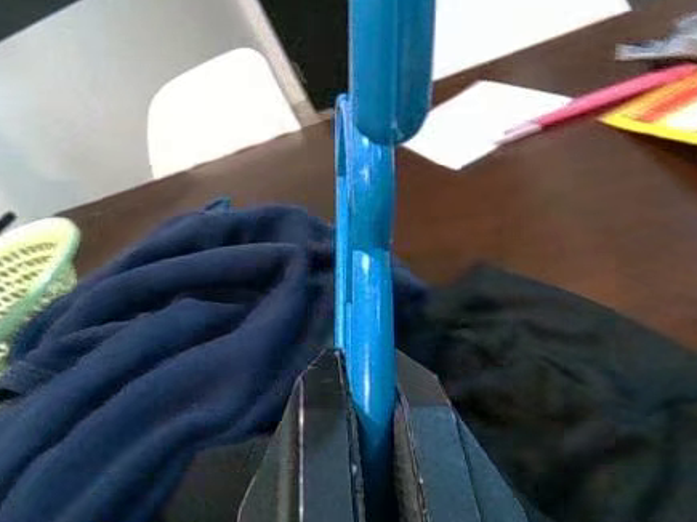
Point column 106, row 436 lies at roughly 19.8 centimeters from the camera.
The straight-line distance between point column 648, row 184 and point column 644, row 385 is 15.8 centimeters.
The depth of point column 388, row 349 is 8.8 centimeters.
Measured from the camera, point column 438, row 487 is 7.3 centimeters away.
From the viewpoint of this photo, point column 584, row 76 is 52.9 centimeters away.
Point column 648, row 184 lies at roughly 36.5 centimeters from the camera.
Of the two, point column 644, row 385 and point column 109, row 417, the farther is point column 644, row 385.
